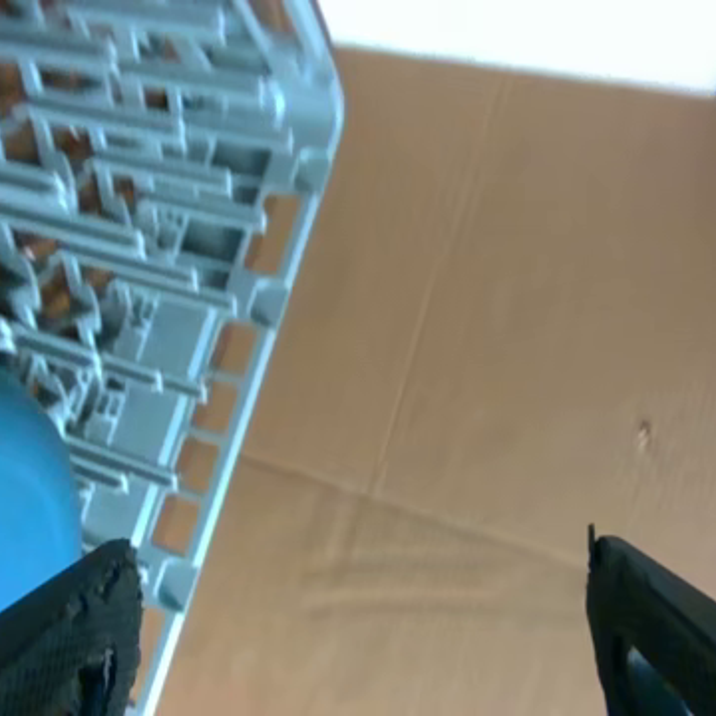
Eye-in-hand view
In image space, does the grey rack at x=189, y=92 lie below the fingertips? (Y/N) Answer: N.
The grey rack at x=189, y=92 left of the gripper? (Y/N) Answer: Y.
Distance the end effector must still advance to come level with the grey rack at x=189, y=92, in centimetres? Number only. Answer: 30.3
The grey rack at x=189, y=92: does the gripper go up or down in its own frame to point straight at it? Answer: up
